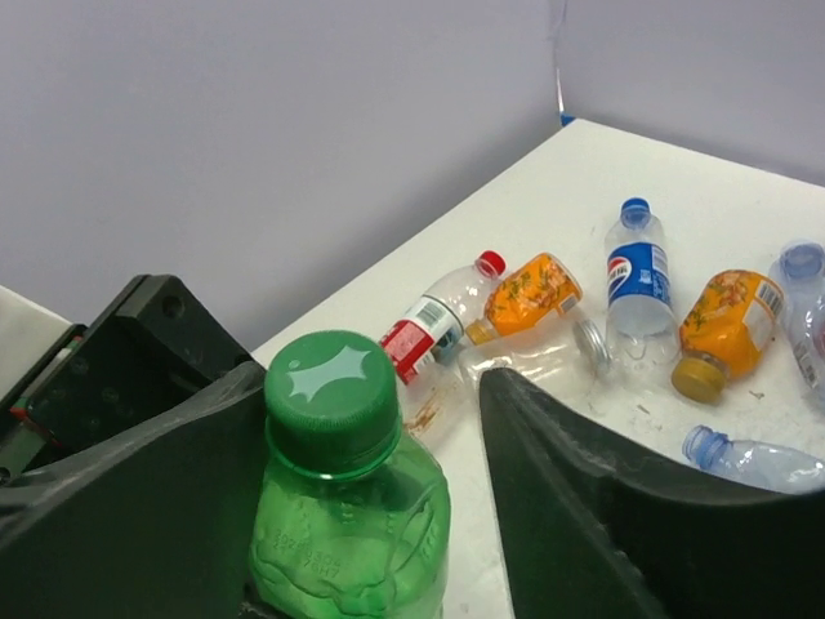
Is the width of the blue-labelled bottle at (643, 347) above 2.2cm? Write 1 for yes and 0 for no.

1

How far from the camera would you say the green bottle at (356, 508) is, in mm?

129mm

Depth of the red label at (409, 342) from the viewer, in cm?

56.3cm

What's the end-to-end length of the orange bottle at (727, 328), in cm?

12.1cm

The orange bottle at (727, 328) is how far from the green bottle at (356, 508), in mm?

448mm

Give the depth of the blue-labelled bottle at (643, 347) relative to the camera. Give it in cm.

49.9cm

